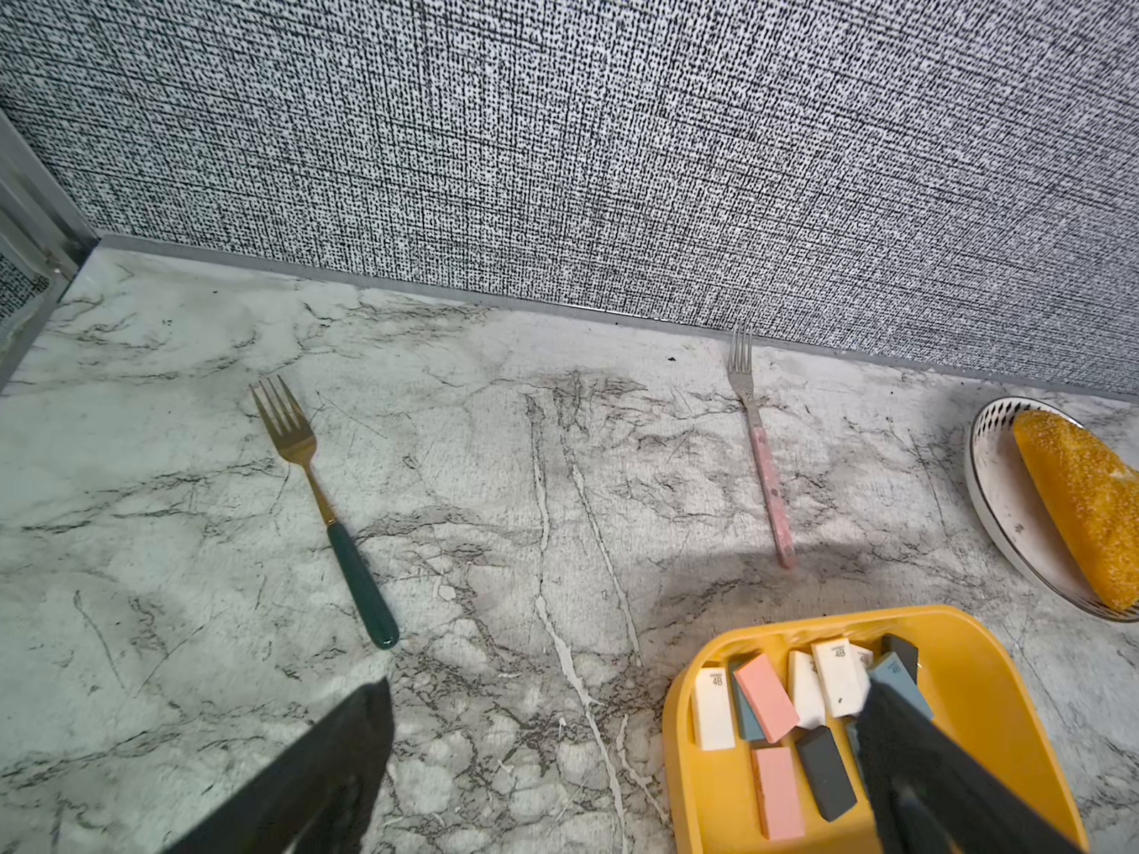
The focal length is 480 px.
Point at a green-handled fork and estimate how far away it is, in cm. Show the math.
Location: (329, 510)
Edge pixels: (263, 377), (396, 644)
Apparent span = sqrt((396 - 263)^2 + (644 - 377)^2) = 298 px
Actual span ≈ 20.4 cm
Distance = focal length * actual span / apparent span = 480 * 20.4 / 298 = 32.9 cm
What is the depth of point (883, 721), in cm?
7.9
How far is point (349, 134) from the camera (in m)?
0.339
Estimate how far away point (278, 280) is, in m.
0.379
